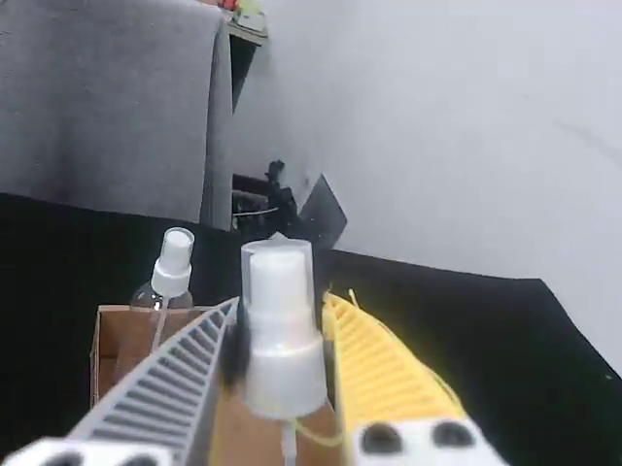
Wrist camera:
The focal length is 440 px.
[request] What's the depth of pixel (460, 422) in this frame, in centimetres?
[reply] Maybe 8.0 cm.
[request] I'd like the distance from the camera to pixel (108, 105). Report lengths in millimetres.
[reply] Its depth is about 516 mm.
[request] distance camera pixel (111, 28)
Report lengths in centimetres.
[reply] 47.0 cm from the camera.
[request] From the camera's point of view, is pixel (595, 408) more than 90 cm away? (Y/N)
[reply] N
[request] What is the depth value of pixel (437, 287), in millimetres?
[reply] That's 622 mm.
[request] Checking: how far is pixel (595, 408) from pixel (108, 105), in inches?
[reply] Somewhere around 27.5 in.
